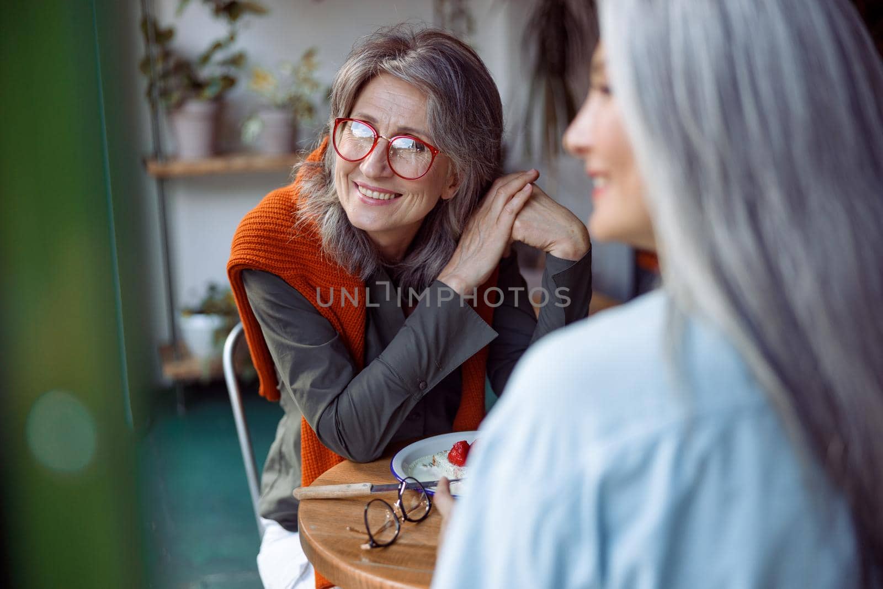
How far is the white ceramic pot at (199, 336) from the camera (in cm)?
363.1
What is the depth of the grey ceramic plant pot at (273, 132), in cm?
364.3
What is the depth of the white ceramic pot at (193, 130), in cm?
355.1
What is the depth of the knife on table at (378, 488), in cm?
116.0
